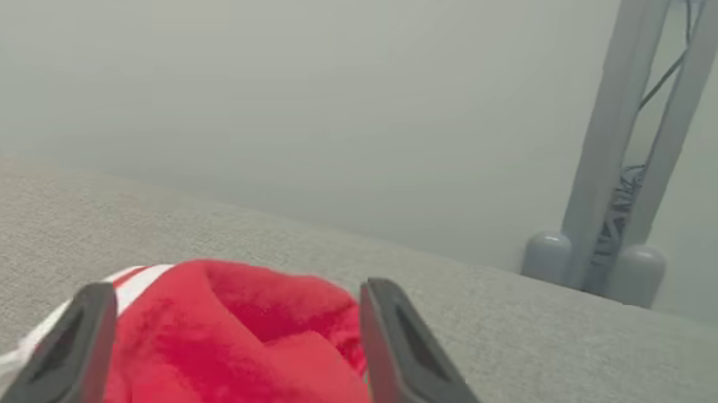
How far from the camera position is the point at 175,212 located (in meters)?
0.38

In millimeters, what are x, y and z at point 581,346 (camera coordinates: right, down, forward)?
(98, 66, 294)

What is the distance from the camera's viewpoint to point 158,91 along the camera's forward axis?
2.187 feet

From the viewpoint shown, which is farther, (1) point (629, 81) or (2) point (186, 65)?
(2) point (186, 65)

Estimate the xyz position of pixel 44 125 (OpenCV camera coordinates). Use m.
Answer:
(-0.416, -0.105, 0.749)

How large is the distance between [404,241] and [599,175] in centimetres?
18.6

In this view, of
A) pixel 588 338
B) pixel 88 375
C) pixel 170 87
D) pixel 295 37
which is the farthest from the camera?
pixel 170 87

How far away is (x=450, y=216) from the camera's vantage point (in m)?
0.63

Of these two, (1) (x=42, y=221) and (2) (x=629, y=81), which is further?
(2) (x=629, y=81)

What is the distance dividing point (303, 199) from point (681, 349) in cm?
42.9

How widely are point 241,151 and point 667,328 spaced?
1.511ft

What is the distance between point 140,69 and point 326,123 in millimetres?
228

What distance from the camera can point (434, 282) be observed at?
331 millimetres

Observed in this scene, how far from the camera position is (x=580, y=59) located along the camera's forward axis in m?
0.53

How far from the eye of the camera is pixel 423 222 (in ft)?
2.09

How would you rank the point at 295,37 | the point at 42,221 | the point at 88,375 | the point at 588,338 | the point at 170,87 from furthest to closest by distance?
1. the point at 170,87
2. the point at 295,37
3. the point at 42,221
4. the point at 588,338
5. the point at 88,375

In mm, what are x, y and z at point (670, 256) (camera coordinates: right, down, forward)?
(264, 50, 583)

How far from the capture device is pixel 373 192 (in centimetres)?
64.0

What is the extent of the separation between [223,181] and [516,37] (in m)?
0.34

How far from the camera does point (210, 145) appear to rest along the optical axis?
677mm

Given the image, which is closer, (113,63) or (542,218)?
(542,218)

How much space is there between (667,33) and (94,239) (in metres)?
0.44

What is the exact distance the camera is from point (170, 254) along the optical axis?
0.33 meters
